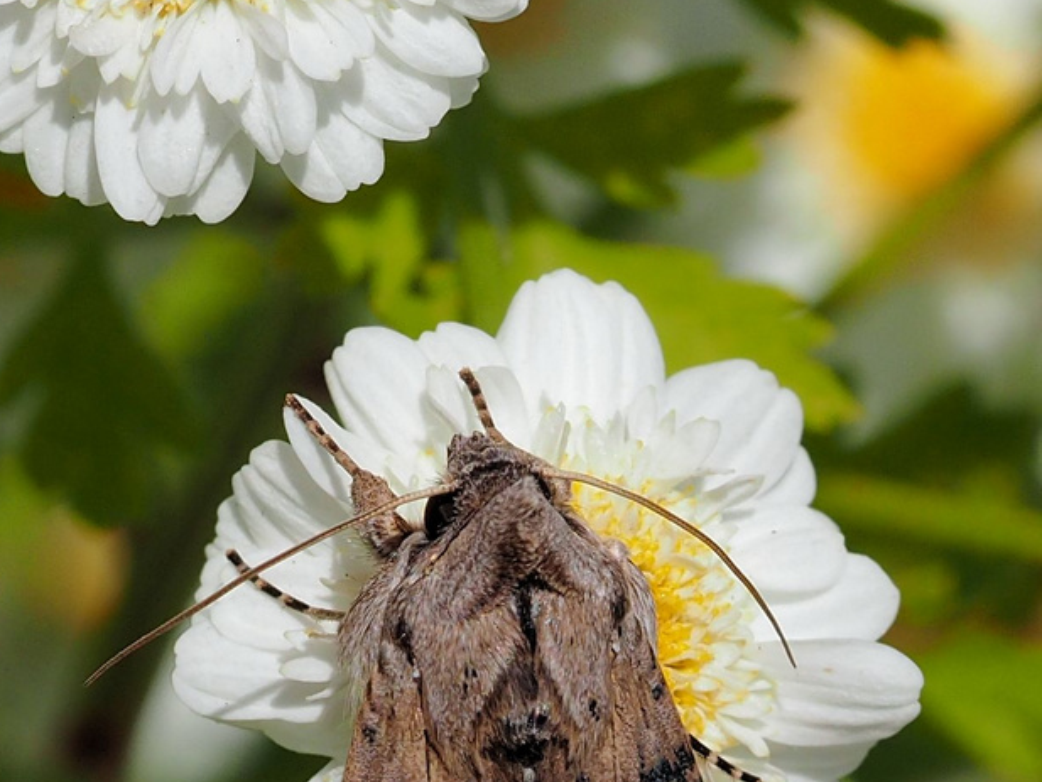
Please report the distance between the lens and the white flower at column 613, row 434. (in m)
Maybe 0.076 metres.
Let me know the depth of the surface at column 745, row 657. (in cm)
Roughly 7.6 centimetres.
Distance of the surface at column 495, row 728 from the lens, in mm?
It's about 77 millimetres away.
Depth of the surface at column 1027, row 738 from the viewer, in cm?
The depth is 9.6 centimetres.
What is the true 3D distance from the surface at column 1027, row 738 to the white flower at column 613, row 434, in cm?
About 2.6 centimetres, straight-line.
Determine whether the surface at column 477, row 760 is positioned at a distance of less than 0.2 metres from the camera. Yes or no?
Yes.
